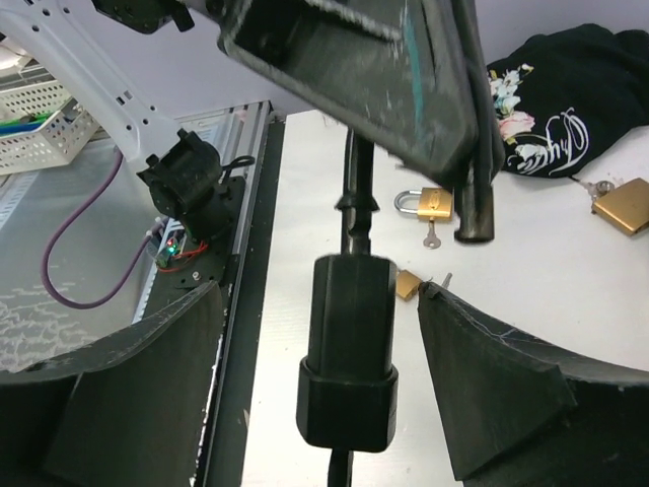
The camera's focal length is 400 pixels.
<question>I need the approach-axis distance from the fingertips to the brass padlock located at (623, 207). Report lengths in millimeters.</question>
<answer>215</answer>
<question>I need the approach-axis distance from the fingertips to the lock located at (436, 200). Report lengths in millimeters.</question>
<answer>267</answer>
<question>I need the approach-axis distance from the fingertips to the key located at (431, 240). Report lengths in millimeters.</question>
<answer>218</answer>
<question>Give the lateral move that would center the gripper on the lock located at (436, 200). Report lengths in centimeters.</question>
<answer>right by 14.1</answer>
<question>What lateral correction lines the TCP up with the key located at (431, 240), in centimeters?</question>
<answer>right by 13.0</answer>
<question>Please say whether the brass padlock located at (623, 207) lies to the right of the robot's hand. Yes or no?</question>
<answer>yes</answer>
